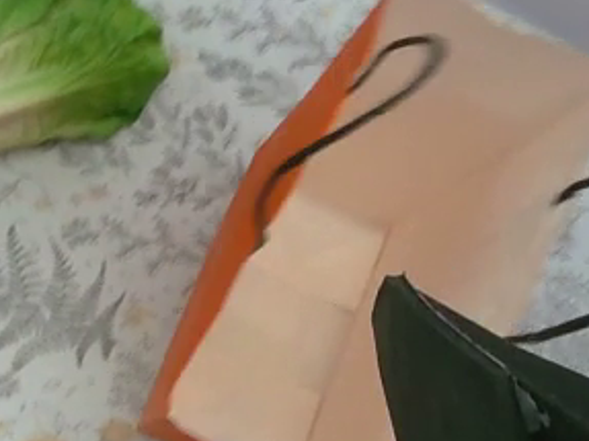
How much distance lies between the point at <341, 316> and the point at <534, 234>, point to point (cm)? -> 22.2 cm
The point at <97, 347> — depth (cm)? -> 55.1 cm
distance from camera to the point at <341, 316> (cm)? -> 56.2 cm
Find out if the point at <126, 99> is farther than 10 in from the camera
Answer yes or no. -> yes
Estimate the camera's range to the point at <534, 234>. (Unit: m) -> 0.360 m
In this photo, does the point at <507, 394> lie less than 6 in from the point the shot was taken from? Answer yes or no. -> yes
